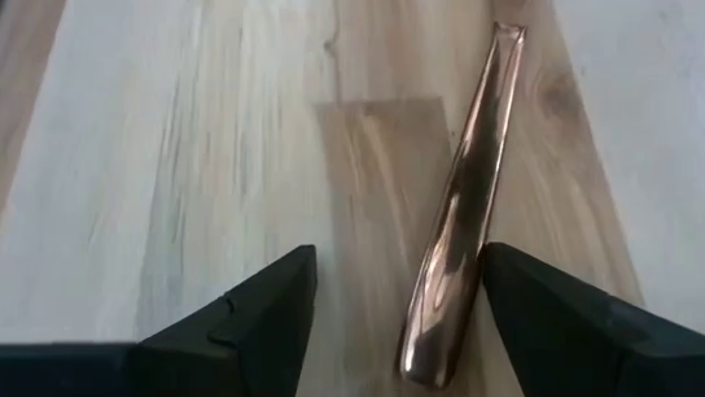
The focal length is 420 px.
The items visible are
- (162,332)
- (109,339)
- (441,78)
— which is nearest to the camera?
(162,332)

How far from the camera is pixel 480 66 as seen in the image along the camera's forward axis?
0.427 ft

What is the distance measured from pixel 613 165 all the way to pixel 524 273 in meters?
0.06

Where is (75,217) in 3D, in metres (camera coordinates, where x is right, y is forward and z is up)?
(-0.077, 0.118, -0.005)

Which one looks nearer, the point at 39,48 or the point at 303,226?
the point at 303,226

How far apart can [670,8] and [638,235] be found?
8.6 centimetres

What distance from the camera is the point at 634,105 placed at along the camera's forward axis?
0.12 meters

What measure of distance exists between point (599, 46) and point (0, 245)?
0.19 m

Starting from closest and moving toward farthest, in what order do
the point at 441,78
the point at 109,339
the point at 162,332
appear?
the point at 162,332
the point at 109,339
the point at 441,78

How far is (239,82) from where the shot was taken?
0.13 m

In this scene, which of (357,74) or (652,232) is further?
(357,74)

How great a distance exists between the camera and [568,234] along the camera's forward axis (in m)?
0.11

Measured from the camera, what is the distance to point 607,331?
0.203ft

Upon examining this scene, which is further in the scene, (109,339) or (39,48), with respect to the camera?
(39,48)

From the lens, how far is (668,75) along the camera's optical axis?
0.13 metres

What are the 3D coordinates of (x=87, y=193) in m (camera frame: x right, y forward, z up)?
(-0.075, 0.121, 0.001)

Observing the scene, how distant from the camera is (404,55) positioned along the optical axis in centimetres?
13.4

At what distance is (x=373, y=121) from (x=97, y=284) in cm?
8.7

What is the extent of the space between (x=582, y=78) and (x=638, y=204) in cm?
4.3

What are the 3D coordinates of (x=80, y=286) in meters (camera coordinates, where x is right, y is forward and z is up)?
(-0.071, 0.111, -0.023)

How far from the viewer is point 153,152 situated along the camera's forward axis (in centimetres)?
12.5

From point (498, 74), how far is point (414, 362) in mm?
87

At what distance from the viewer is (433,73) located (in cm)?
13.1
